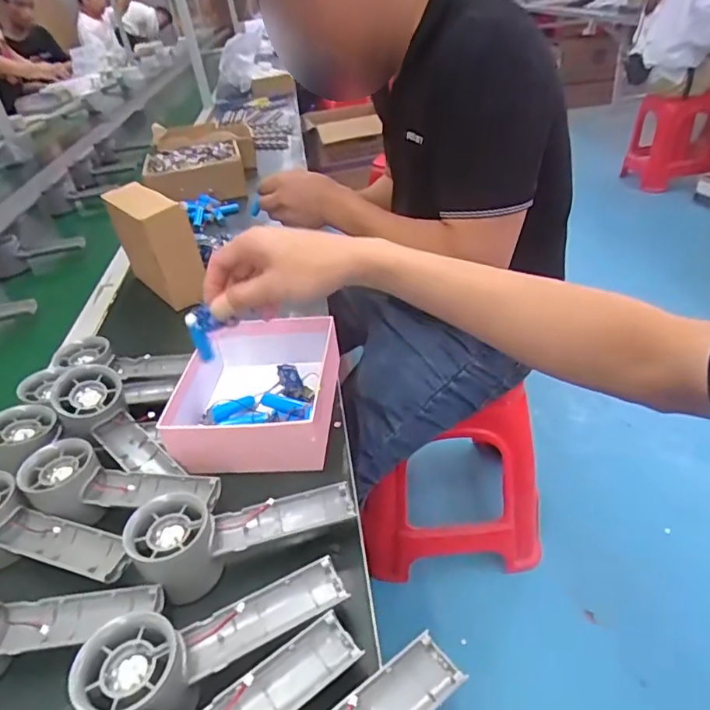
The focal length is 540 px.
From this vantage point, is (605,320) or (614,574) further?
(614,574)

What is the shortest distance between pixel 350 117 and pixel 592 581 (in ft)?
7.50

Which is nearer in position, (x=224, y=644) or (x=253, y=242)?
(x=224, y=644)

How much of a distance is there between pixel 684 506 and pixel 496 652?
0.49m

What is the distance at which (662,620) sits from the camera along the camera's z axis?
1107 mm

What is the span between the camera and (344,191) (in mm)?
768

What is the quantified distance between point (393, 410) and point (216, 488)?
1.393ft

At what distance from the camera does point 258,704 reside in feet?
1.01

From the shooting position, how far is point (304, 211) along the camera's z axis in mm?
789

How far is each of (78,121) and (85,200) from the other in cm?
108.7

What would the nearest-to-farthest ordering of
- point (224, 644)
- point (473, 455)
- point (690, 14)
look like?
point (224, 644), point (473, 455), point (690, 14)

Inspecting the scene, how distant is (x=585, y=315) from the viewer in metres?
0.39

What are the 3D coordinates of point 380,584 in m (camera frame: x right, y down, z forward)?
(0.053, 0.485, 1.149)

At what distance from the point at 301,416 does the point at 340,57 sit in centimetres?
85.3

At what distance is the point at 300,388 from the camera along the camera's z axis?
1.766 feet

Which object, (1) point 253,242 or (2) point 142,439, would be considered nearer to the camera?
(1) point 253,242

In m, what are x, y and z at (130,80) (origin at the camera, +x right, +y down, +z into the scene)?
(-1.016, -1.242, 2.459)

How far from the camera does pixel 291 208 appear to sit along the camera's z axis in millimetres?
789

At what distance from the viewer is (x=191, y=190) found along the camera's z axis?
3.333 feet

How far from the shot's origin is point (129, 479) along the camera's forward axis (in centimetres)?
44.5

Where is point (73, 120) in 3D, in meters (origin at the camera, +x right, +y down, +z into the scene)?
(-1.027, -0.857, 1.984)

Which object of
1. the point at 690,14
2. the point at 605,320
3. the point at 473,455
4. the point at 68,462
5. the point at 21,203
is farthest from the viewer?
the point at 690,14

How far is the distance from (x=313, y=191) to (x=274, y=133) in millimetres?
779
